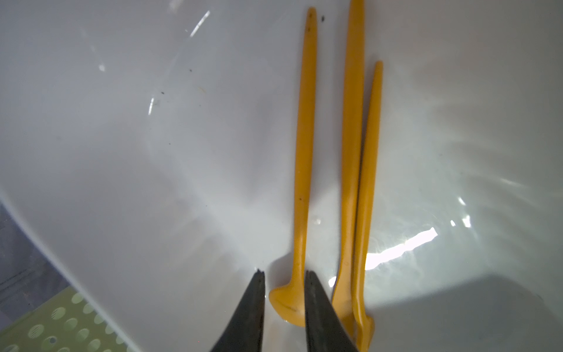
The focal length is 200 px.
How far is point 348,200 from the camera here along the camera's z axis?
3.85 inches

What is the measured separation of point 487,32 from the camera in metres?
0.07

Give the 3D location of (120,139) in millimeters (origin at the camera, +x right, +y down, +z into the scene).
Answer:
(-84, -14, 101)

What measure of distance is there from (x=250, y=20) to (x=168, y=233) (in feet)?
0.35

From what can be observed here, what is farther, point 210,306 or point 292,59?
point 210,306

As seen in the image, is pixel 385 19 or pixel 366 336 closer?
pixel 385 19

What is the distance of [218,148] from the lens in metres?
0.12

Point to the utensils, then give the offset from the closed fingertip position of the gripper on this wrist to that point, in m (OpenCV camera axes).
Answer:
(350, 152), offset (0.031, -0.058, -0.004)

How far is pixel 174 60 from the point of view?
10.2 centimetres

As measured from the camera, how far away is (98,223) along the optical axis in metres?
0.09

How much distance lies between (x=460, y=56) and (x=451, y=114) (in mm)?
19

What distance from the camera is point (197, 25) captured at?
9.2 centimetres

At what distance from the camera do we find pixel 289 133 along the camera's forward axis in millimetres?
100

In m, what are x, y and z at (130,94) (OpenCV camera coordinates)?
(-0.081, -0.037, 0.104)

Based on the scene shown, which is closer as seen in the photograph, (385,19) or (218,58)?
(385,19)

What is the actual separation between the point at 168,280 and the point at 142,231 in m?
0.03

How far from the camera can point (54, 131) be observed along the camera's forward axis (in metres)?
0.08
